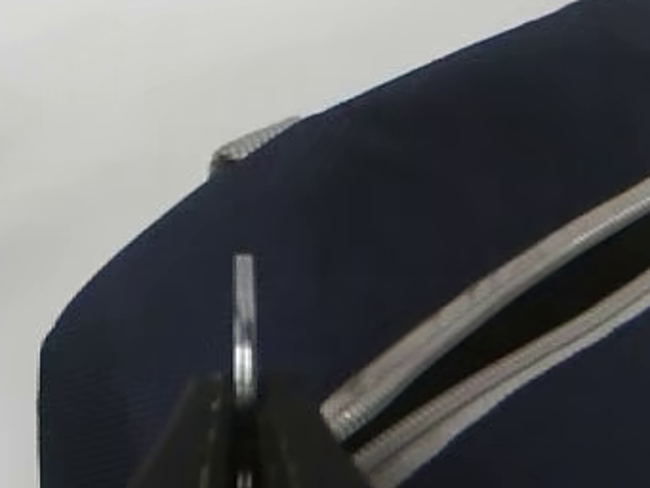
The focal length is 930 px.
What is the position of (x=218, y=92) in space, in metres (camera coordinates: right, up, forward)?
(-0.068, 0.097, 0.591)

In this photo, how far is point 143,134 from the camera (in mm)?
576

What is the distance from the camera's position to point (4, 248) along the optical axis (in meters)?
0.53

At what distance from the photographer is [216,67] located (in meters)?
0.61

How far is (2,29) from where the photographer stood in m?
0.69

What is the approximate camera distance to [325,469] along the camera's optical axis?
0.302 ft

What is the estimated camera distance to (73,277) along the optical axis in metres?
0.51

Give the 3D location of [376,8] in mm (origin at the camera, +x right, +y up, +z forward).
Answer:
(33, 155, 621)

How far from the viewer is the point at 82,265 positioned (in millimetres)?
509

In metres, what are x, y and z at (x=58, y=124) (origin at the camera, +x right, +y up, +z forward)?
(-0.173, 0.078, 0.597)

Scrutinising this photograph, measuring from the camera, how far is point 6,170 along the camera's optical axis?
1.886 feet

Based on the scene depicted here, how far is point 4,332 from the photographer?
48.6cm
